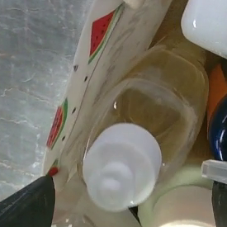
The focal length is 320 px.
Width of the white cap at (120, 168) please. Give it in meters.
0.030 meters.
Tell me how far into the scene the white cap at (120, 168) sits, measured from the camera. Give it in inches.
4.7 inches.
